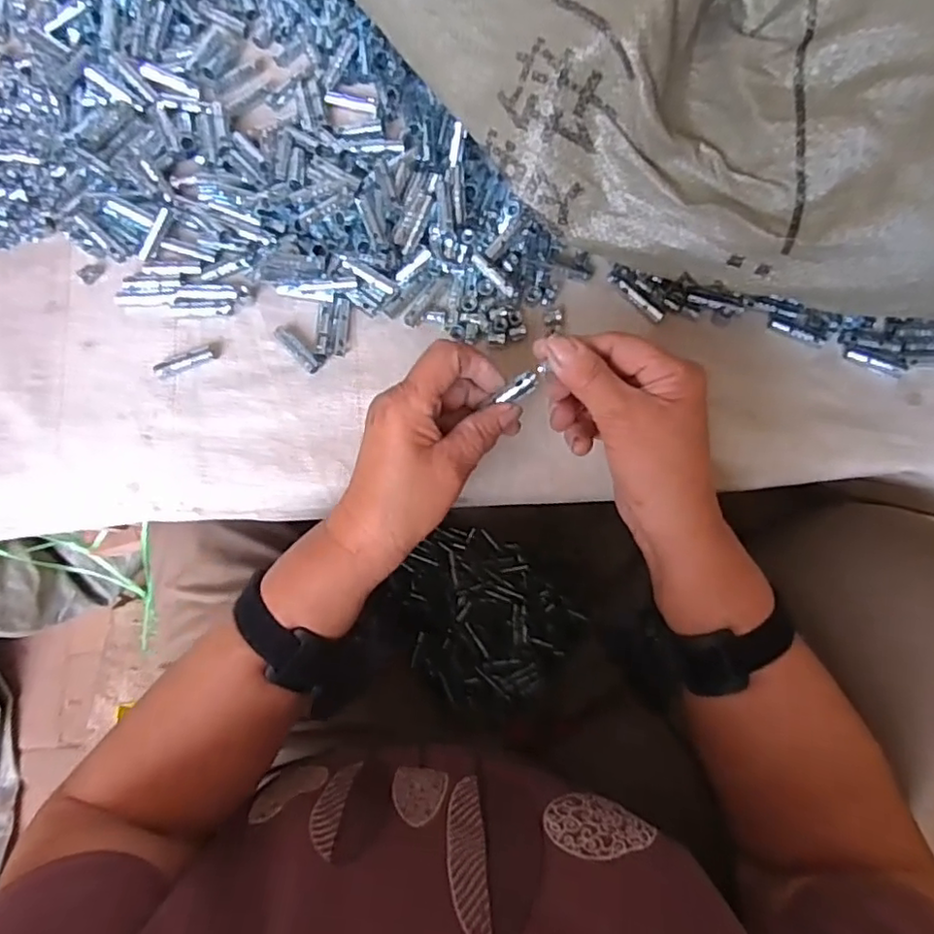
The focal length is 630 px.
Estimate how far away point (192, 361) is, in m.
0.453
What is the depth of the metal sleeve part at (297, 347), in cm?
46.2
